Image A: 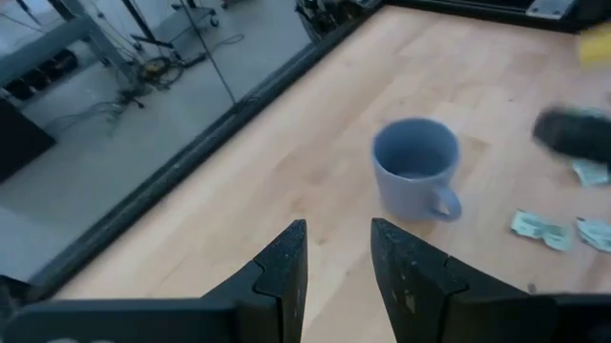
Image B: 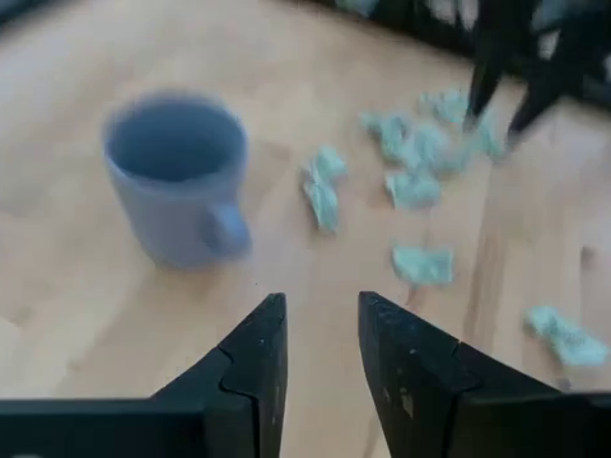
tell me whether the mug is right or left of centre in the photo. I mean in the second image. left
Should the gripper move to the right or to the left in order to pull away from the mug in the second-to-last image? left
